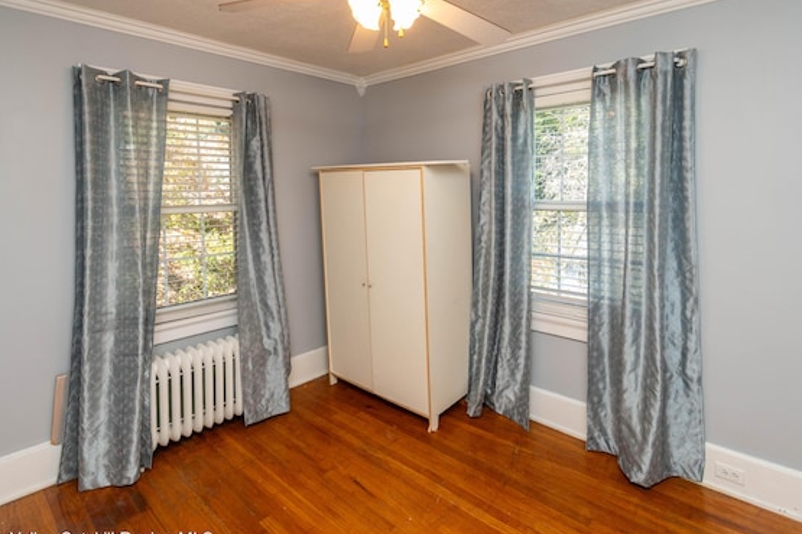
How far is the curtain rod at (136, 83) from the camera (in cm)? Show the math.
Endpoints: (95, 76), (163, 86)
Physical size ≈ 37.3 cm
Size in the image = √((163 − 95)² + (86 − 76)²) = 69 px
Focal length ≈ 440 px
Depth = focal length × physical size ÷ size in the image = 440 × 37.3 ÷ 69 = 237.9 cm
